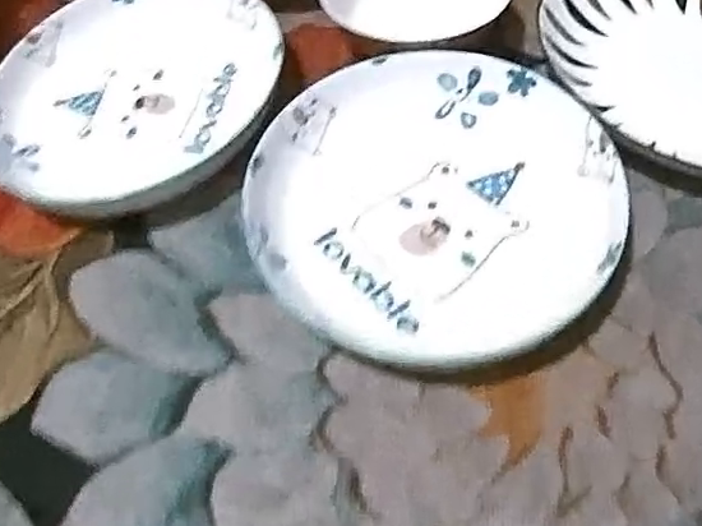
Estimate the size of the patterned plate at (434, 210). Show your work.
Real span: about 18.5 cm
Edges: (241, 210), (628, 210)
Span in the image = 628 - 241 = 387 px
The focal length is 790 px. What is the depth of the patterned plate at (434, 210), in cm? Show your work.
Distance from the camera = focal length * real span / span in the image = 790 * 18.5 / 387 = 37.8 cm
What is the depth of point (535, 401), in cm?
35.8
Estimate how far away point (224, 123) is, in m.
0.420
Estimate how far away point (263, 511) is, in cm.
33.5
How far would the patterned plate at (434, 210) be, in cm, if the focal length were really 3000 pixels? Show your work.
Distance from the camera = focal length * real span / span in the image = 3000 * 18.5 / 387 = 143.4 cm
